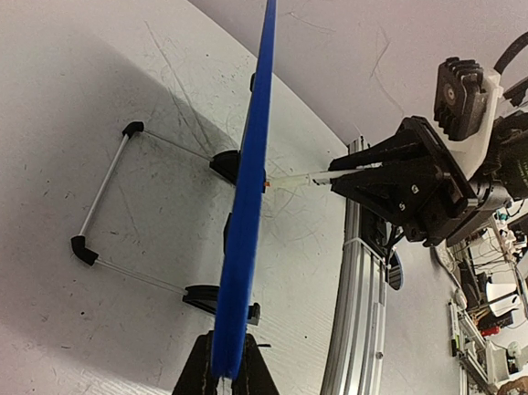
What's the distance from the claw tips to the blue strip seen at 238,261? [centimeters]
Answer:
About 5.1 cm.
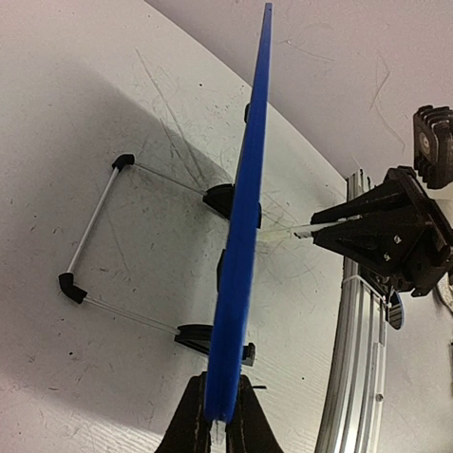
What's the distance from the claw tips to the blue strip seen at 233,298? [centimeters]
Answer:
About 5.1 cm.
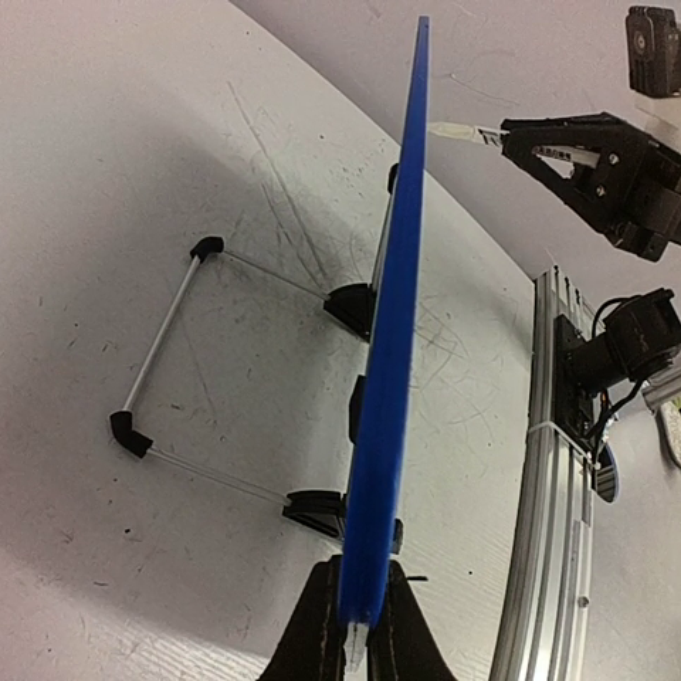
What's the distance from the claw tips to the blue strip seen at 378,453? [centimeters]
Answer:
About 5.0 cm.
